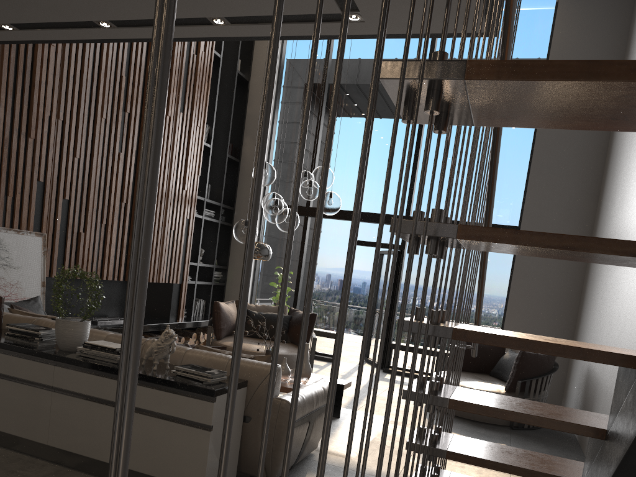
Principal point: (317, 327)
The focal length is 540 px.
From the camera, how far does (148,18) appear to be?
2915 mm

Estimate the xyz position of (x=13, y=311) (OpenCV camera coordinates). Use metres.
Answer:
(-2.39, -0.12, 4.27)

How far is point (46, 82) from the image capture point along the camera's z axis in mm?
5339

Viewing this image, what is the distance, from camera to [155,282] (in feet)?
24.3

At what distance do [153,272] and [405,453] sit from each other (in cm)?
444

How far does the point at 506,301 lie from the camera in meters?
8.21

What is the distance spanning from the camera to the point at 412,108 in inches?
38.4

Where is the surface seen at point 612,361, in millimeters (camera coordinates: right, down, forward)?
(663, 77, 1223)

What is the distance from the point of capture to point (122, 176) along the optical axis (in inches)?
256

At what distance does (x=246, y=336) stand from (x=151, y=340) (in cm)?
389

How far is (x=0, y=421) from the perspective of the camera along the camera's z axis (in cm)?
358

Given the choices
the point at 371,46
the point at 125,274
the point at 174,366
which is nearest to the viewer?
the point at 174,366

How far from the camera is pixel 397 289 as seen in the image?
8.75m

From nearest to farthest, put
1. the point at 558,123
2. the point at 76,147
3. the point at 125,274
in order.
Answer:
1. the point at 558,123
2. the point at 76,147
3. the point at 125,274

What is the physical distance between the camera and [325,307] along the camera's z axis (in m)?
9.29

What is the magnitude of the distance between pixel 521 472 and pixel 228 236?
832 cm

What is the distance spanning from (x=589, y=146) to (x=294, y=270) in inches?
191

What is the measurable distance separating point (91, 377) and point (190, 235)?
5065 mm

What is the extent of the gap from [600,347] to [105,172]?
6130 mm

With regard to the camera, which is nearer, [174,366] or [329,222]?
[174,366]

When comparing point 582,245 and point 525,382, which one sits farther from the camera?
point 525,382

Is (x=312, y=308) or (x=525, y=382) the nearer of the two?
(x=525, y=382)

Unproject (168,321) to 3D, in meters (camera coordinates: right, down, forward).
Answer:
(-2.14, -0.08, 7.80)
